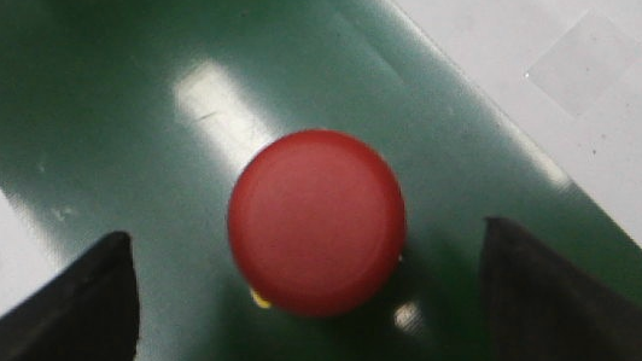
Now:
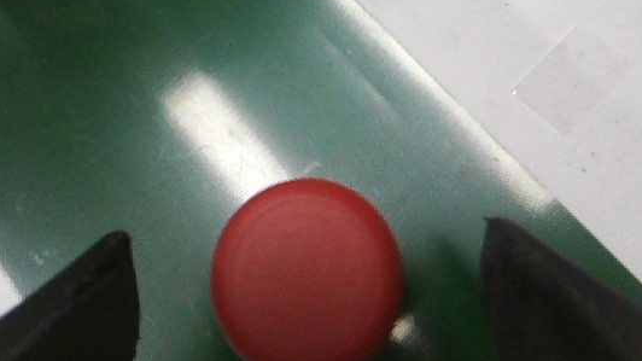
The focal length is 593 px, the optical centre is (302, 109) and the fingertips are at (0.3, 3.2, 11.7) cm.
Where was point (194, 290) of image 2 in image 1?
[207, 245]
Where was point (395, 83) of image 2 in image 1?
[404, 56]
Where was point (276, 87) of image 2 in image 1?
[287, 56]
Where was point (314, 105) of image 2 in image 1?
[324, 74]
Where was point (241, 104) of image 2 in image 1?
[253, 72]
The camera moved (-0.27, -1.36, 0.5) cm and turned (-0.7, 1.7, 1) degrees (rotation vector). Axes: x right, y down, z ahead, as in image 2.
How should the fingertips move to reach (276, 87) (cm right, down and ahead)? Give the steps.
Same point in image 1: (287, 56)
Lens distortion: small
With the camera's turn undone = (287, 56) rotated by (0.7, -1.7, -1) degrees = (268, 49)
Disparity in y = 49 - 87 = -38 px
Pixels from centre = 49 - 109 = -60 px
Depth = (focal length · move down - pixels from centre · move ahead) / disparity = (593 · (-1.36) - (-60) · 0.5) / (-38) = (-806.48 - (-30)) / (-38) = -776.48 / (-38) = 20.4 cm
Right of the camera = (x - centre x) · depth / focal length = (276 - 302) · 20.4 / 593 = -0.9 cm
Down from the camera = (y - centre y) · depth / focal length = (87 - 109) · 20.4 / 593 = -0.8 cm
From the fingertips = (right, down, depth) - fingertips = (-0.9, -0.8, 20.4) - (0.3, 3.2, 11.7) = (-1.2, -4.0, 8.7) cm
If I closed now, would that point be between the fingertips? no
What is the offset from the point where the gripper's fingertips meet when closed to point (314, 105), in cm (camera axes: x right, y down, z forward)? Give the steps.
Same point in image 1: (324, 74)
Lens distortion: small
With the camera's turn undone = (324, 74) rotated by (0.7, -1.7, -1) degrees = (306, 67)
Disparity in y = 67 - 105 = -38 px
Pixels from centre = 67 - 109 = -42 px
Depth = (focal length · move down - pixels from centre · move ahead) / disparity = (593 · (-1.36) - (-42) · 0.5) / (-38) = (-806.48 - (-21)) / (-38) = -785.48 / (-38) = 20.7 cm
Right of the camera = (x - centre x) · depth / focal length = (314 - 302) · 20.7 / 593 = 0.4 cm
Down from the camera = (y - centre y) · depth / focal length = (105 - 109) · 20.7 / 593 = -0.1 cm
From the fingertips = (right, down, depth) - fingertips = (0.4, -0.1, 20.7) - (0.3, 3.2, 11.7) = (0.1, -3.3, 9.0) cm
If I closed now, would that point be between the fingertips? no
